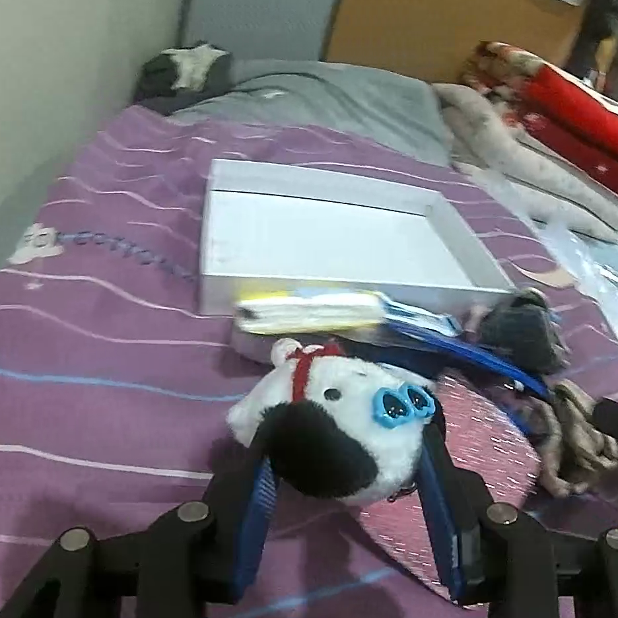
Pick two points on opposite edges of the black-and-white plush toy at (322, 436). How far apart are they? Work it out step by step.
Real size ≈ 4.2 cm
Endpoints: (304, 494), (349, 357)
Size in the image = √((349 − 304)² + (494 − 357)²) = 144 px
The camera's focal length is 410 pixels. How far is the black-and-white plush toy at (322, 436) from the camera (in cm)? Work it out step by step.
Distance = focal length × real size ÷ size in the image = 410 × 4.2 ÷ 144 = 12.0 cm
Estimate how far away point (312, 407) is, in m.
0.109
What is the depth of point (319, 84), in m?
0.769
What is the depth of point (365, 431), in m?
0.108
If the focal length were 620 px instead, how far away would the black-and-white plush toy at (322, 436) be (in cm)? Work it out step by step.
Distance = focal length × real size ÷ size in the image = 620 × 4.2 ÷ 144 = 18.1 cm
